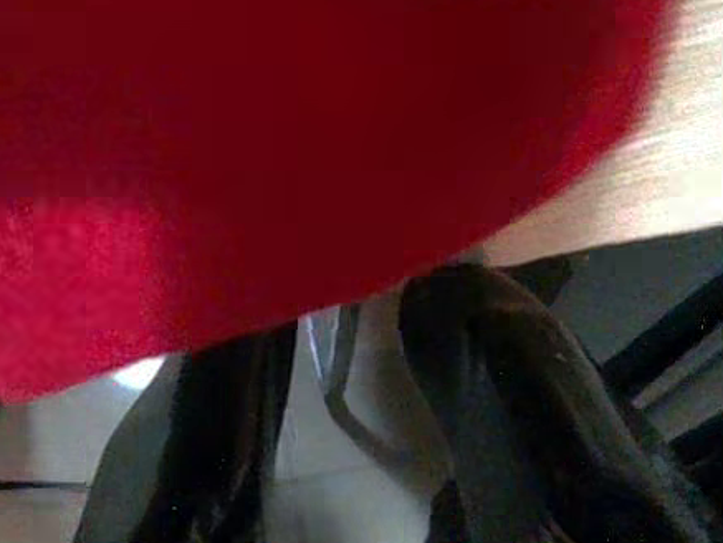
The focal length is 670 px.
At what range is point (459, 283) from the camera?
78 mm

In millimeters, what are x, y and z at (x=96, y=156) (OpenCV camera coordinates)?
(-23, -10, 56)

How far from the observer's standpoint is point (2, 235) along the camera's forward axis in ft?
0.192

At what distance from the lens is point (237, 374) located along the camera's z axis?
62 mm

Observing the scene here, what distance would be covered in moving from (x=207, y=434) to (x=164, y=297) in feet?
0.044

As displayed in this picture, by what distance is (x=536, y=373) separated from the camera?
2.69 inches

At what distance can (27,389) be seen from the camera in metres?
0.064

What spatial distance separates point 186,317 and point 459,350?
30 mm

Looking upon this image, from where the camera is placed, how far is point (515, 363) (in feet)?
0.227

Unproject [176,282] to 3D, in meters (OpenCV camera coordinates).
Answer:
(-0.018, 0.001, 0.062)

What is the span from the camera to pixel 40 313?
0.202ft

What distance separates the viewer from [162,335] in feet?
0.211

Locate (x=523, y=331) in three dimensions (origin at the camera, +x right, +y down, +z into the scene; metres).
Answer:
(0.017, 0.006, 0.071)

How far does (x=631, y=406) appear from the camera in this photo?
0.069 metres
